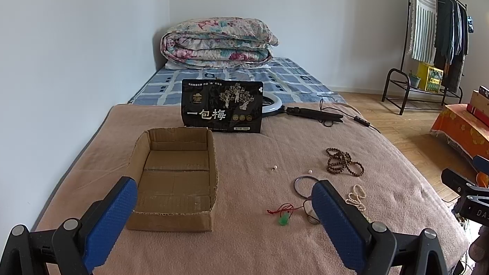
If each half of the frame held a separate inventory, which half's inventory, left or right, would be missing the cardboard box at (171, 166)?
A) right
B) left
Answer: A)
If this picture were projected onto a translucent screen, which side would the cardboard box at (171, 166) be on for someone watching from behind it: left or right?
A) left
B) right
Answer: B)
